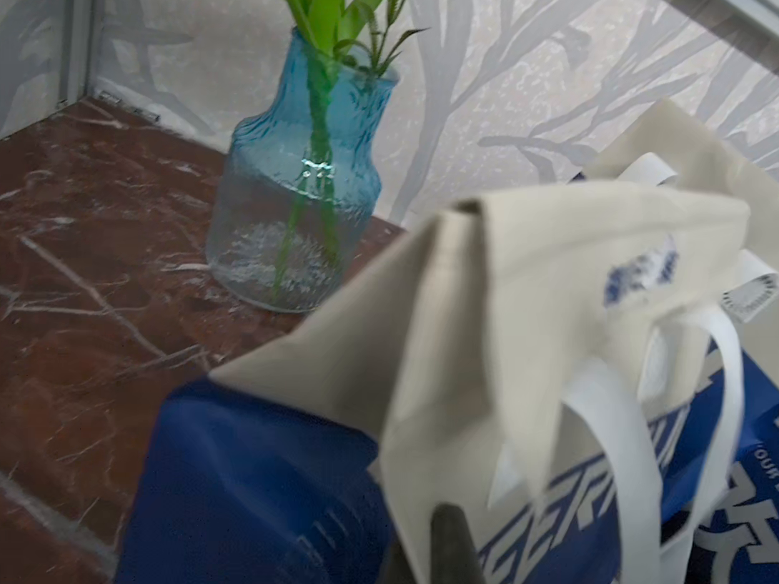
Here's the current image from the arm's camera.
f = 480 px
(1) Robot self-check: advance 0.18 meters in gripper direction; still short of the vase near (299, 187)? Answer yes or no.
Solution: yes
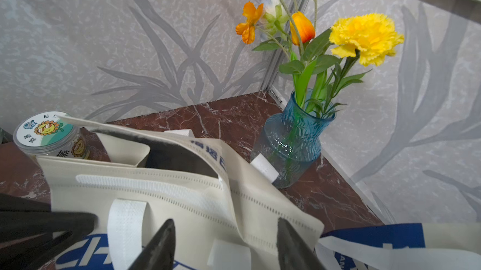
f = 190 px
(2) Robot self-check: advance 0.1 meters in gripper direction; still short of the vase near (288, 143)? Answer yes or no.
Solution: yes
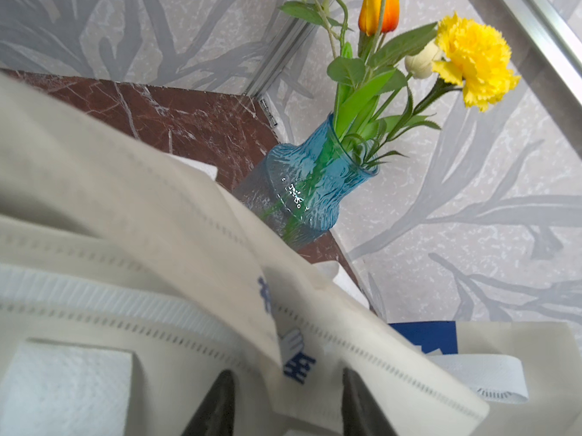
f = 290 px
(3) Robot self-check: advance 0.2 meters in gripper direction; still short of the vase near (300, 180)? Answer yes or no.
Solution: yes
